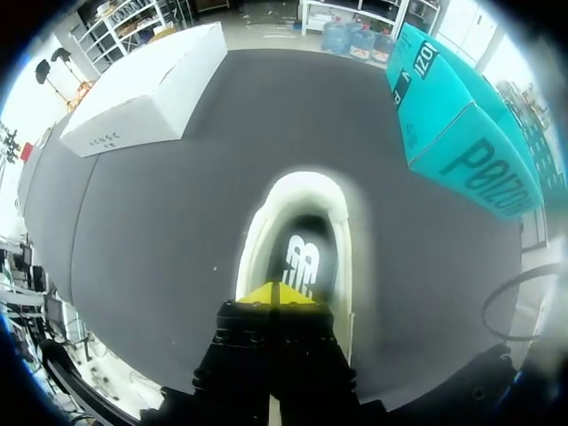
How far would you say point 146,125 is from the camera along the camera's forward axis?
20.8 centimetres

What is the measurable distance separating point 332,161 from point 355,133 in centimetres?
6.6

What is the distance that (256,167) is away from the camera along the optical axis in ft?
0.755

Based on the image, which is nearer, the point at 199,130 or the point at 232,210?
the point at 232,210

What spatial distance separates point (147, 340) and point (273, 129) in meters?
0.360

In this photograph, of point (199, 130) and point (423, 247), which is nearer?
point (423, 247)

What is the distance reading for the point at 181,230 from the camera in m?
0.214

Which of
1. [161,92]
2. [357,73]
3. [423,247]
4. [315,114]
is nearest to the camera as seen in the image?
[161,92]

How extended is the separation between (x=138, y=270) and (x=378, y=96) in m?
0.494

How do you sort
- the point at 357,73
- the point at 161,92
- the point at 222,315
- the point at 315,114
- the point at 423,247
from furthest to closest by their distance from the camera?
the point at 357,73, the point at 315,114, the point at 423,247, the point at 161,92, the point at 222,315

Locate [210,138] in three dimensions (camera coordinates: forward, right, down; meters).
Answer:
(0.245, -0.098, -0.111)

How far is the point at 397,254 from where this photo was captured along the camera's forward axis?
197 mm

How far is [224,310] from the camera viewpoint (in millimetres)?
77

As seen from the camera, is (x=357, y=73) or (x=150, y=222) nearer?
(x=150, y=222)

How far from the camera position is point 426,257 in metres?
0.193

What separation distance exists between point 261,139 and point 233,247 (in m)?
0.145

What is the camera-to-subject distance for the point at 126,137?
0.742 feet

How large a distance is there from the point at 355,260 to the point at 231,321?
167 mm

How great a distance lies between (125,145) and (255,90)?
0.262 metres

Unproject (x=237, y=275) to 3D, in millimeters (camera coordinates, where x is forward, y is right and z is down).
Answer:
(199, -46, 68)

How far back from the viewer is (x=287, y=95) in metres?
0.262

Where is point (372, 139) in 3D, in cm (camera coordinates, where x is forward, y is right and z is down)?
(23.7, 14.0, -11.2)

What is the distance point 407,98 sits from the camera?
20.8 cm
